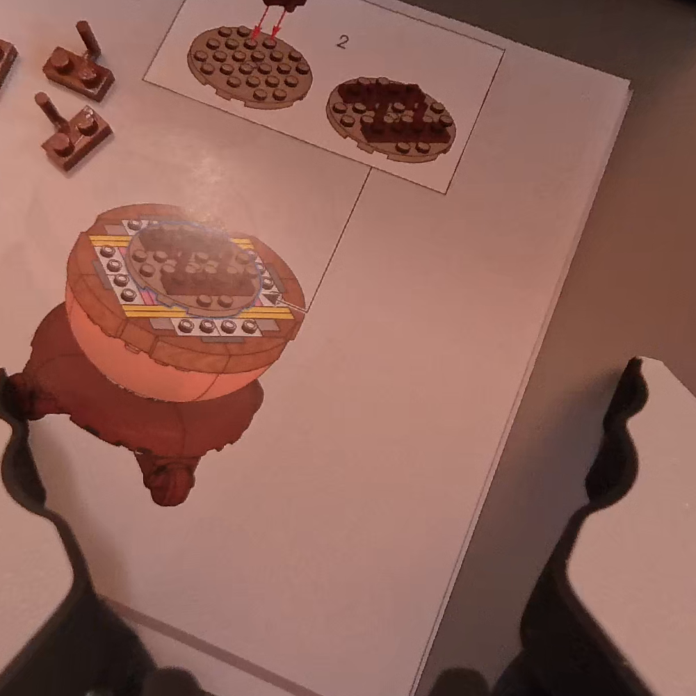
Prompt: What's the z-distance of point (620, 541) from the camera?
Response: The depth is 76 millimetres.

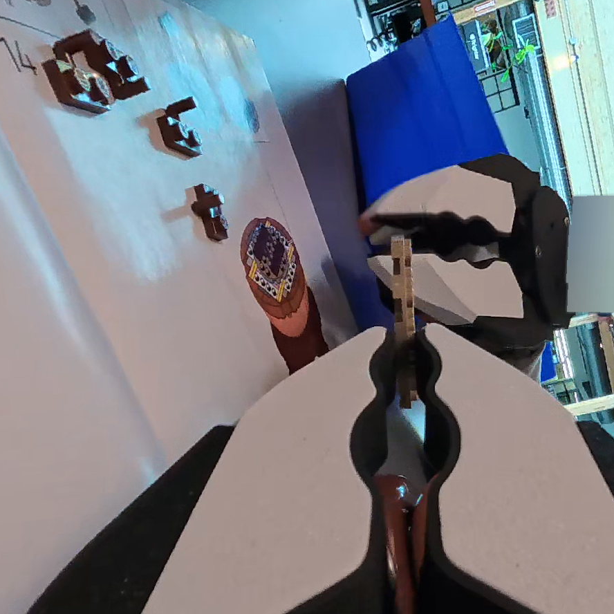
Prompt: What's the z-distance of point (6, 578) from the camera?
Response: The depth is 86 millimetres.

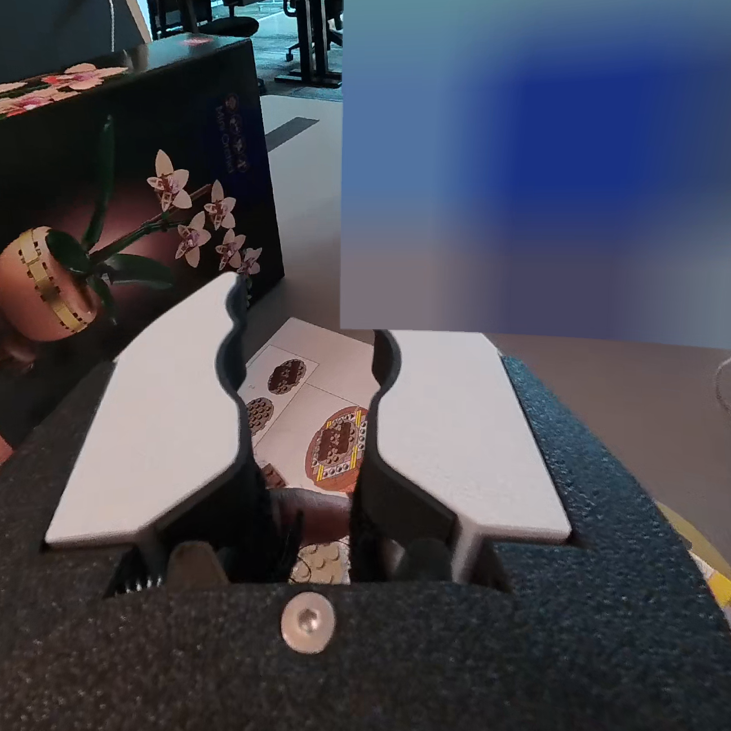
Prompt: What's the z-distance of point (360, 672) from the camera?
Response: The depth is 51 millimetres.

